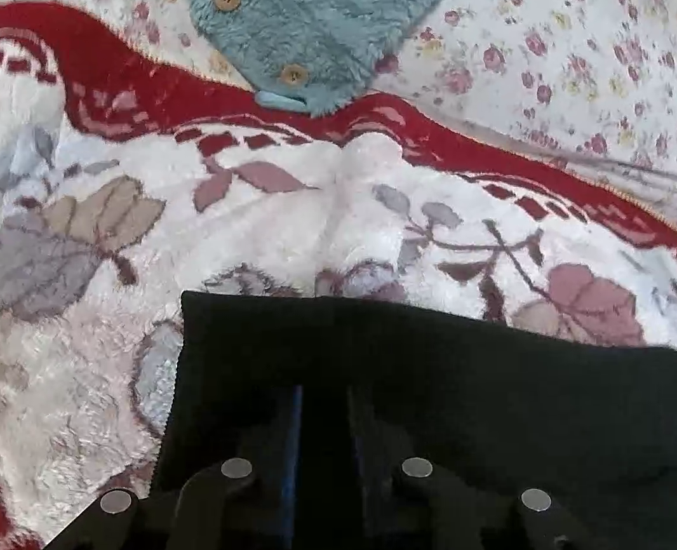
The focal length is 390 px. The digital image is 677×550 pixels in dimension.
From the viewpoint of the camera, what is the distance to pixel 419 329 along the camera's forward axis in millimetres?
141

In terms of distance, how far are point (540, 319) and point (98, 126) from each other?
1.194ft

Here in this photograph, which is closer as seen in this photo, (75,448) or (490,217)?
(75,448)

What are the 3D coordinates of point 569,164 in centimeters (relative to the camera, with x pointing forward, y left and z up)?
(38.7, -26.9, 13.2)

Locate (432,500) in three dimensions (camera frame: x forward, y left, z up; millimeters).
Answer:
(66, -19, -44)

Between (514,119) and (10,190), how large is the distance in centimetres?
47.2

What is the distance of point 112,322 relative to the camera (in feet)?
0.500

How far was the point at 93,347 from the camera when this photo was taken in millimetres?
143

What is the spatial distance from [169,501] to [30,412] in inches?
4.14

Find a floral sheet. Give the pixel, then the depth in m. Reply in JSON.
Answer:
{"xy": [608, 46], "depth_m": 0.331}

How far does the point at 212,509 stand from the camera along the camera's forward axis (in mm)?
59

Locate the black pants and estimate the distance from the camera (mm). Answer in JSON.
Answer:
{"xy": [482, 395], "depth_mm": 134}

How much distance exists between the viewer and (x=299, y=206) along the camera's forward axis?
0.710ft

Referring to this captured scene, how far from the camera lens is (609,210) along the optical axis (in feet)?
1.093

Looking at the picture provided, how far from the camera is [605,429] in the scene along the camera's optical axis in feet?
0.431

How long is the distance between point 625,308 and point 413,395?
7.56 inches

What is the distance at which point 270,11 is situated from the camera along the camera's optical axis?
32.2cm

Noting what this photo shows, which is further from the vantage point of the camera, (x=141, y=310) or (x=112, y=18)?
(x=112, y=18)

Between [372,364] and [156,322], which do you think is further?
[156,322]
